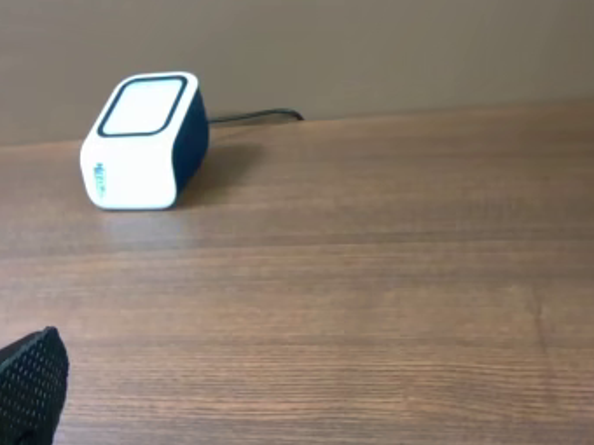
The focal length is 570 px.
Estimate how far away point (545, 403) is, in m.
0.280
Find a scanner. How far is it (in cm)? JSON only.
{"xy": [144, 140], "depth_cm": 48.5}
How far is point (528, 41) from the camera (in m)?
0.572
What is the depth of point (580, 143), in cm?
50.5
